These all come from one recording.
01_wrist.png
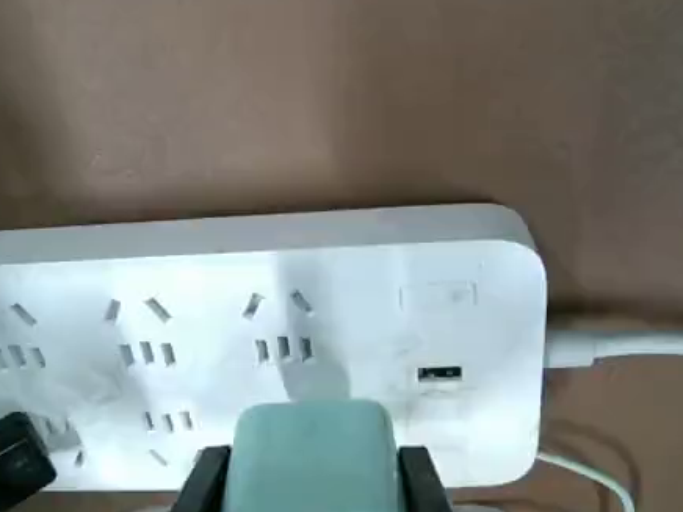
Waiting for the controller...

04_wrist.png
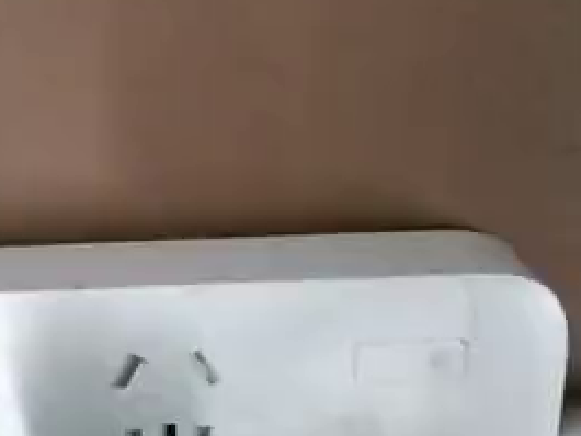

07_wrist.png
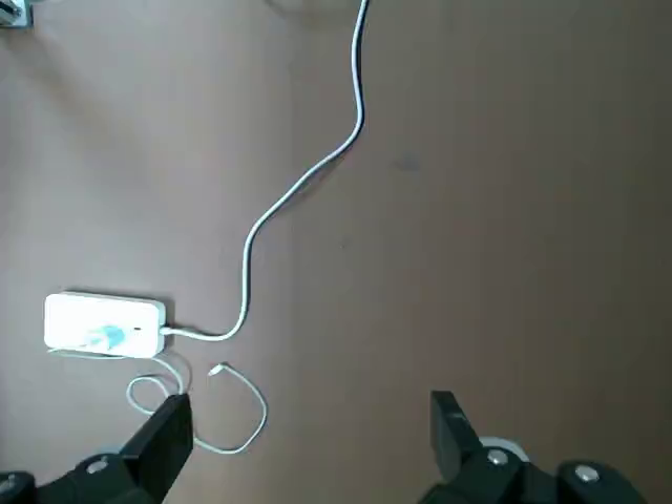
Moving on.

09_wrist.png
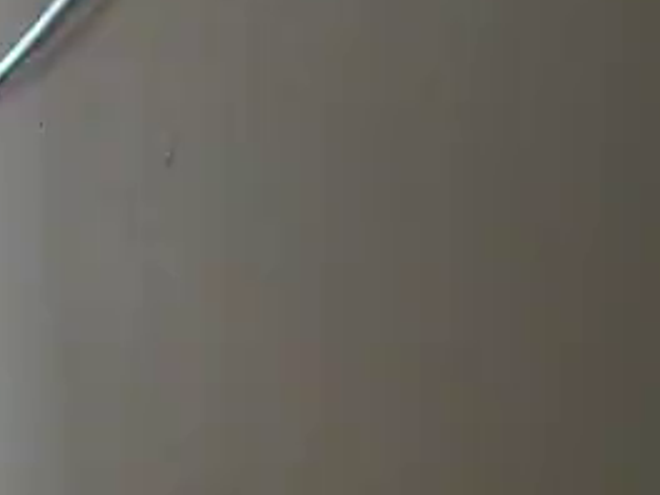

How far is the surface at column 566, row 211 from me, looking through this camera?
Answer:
650mm
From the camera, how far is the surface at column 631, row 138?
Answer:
650mm
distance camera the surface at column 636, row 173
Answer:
654mm
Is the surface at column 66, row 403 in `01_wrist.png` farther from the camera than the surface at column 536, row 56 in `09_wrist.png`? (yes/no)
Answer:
no
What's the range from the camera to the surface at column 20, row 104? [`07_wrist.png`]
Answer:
639mm
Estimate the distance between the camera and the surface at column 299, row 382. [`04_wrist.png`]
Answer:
150mm
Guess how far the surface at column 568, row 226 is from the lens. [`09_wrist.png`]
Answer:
652mm
